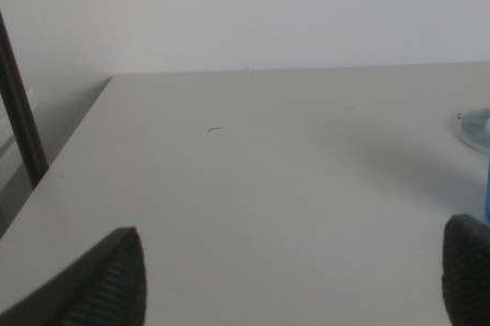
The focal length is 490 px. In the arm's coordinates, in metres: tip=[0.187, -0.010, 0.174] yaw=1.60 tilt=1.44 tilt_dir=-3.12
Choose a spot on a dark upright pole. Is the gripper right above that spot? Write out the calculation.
Dark upright pole: pixel (0, 56)
Where the gripper would land: below the picture
Gap right in the picture ≈ -0.228 m
Gap up in the picture ≈ 0.292 m
Picture right, in the arm's axes = (cos(yaw), sin(yaw)) = (cos(1.60), sin(1.60)) = (-0.029, 1.000)
Picture up, in the arm's axes = (-sin(yaw), cos(yaw)) = (-1.000, -0.029)
Move = gap right × picture right + gap up × picture up = -0.228 × (-0.029, 1.000) + 0.292 × (-1.000, -0.029) = (-0.285, -0.236) m
Target = tip + move = (0.187, -0.010) + (-0.285, -0.236) = (-0.098, -0.246) m
Length of the move = √((-0.285)² + (-0.236)²) = 0.370 m
Lined up (within 0.02 m)? 0.370 ≥ 0.02, so no
